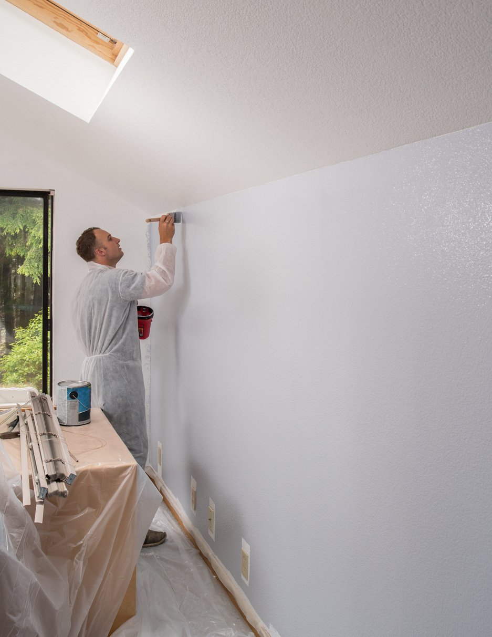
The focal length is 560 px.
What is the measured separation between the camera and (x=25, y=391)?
8.04 feet

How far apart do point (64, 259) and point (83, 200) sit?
1.23 feet

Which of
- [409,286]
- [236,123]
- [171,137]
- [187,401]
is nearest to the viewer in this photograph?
[409,286]

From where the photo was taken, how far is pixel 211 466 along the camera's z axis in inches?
94.5

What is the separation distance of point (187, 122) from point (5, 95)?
1193 millimetres

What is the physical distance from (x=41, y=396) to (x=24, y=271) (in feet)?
4.42

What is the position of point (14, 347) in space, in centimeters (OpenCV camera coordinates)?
(-143, 18, 344)

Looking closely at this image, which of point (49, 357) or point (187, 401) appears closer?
point (187, 401)

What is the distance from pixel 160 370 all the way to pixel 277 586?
5.68 feet

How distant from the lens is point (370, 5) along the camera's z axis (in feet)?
2.76

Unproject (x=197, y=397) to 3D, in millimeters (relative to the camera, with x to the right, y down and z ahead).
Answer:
(-228, 371, 2604)

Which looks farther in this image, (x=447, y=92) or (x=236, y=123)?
(x=236, y=123)

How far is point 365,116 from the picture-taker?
112cm

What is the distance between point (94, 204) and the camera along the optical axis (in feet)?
11.2

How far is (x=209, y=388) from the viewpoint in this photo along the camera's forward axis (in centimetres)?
242

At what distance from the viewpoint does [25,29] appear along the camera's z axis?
1.99 meters

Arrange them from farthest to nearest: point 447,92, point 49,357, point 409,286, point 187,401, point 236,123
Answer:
point 49,357 → point 187,401 → point 236,123 → point 409,286 → point 447,92

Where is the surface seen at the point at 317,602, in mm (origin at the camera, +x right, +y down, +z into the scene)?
(198, 782, 1534)

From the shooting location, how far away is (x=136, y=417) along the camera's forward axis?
2744mm

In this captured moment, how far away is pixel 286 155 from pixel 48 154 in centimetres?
220

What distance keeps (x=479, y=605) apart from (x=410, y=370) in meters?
0.45

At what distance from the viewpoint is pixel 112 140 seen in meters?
2.30

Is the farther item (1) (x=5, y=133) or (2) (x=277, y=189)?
(1) (x=5, y=133)
